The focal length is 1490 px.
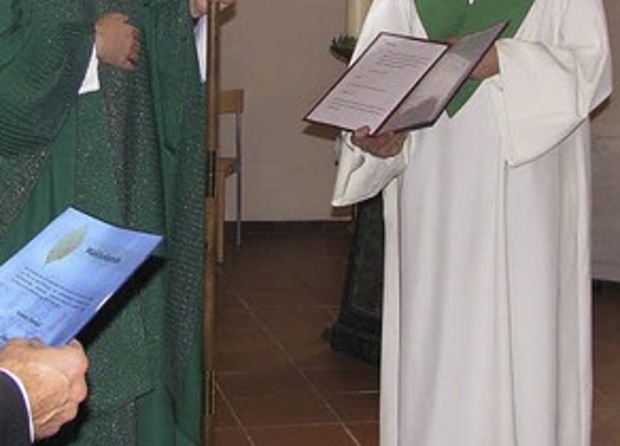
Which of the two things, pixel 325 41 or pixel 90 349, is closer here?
pixel 90 349

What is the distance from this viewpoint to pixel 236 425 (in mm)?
4890

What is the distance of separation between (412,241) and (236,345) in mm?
2176

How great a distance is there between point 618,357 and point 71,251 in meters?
4.44

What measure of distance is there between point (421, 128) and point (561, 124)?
0.39 meters

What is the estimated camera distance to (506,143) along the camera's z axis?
3.71 meters

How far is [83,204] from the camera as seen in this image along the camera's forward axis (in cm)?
333

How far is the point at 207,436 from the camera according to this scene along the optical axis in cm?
350

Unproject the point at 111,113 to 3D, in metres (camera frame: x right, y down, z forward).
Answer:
(-0.45, -0.25, 3.38)

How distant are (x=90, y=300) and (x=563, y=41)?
2.35 metres

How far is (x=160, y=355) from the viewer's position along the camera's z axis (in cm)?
354

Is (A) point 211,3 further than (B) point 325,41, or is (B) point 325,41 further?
(B) point 325,41

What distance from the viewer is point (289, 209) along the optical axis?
321 inches

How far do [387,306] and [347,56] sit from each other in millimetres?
1588

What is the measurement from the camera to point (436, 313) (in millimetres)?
3760

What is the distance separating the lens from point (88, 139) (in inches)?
132

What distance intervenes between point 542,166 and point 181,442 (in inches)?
44.6

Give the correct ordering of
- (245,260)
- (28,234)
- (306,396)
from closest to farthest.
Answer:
(28,234), (306,396), (245,260)

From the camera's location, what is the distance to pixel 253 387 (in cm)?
532

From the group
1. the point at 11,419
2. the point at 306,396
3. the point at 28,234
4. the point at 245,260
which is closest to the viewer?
the point at 11,419

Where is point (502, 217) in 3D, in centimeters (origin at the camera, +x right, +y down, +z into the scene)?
(48, -1, 371)

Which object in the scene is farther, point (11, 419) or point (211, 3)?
point (211, 3)

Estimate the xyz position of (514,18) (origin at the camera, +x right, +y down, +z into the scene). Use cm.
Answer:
(53, -53, 380)
